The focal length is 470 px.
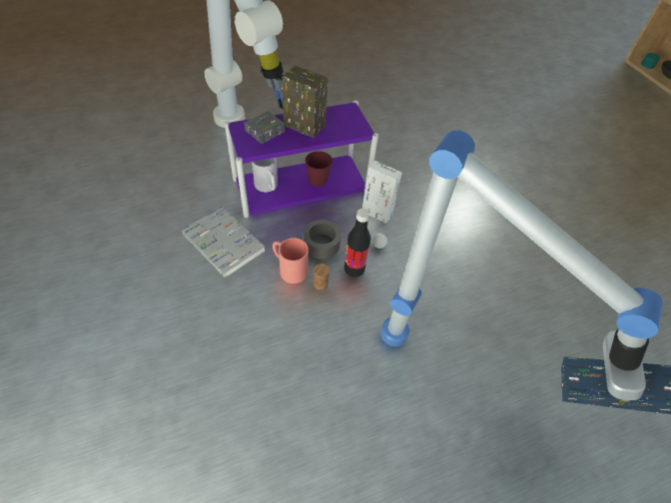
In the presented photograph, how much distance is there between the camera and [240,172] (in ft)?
4.140

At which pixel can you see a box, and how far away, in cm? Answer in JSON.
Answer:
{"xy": [305, 101], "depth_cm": 122.9}

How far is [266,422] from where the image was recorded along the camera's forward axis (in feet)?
3.413

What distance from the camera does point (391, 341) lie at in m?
1.155

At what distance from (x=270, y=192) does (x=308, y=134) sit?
0.243 metres

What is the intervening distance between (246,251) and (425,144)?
30.76 inches

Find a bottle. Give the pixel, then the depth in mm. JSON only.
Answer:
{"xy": [357, 246], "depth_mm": 1188}

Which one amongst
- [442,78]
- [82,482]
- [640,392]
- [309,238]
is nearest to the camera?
[640,392]

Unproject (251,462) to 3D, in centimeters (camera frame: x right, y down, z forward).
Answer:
(-18.0, 44.9, 98.8)

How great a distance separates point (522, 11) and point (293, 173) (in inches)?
65.01

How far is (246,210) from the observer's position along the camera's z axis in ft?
4.535

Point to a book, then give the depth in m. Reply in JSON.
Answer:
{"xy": [223, 242], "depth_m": 1.319}

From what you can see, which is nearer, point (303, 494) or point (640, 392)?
point (640, 392)

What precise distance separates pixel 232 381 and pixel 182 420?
13.6 cm

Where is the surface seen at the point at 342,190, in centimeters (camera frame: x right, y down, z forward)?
(2.3, -19.6, 148.0)

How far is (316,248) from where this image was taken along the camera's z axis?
4.242 ft

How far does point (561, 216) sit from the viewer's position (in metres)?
1.490

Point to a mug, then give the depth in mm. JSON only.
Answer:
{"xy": [293, 252], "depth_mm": 1285}

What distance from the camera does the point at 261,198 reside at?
1438 mm

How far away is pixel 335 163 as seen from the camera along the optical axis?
5.105 feet

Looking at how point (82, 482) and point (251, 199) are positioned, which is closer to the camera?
point (82, 482)
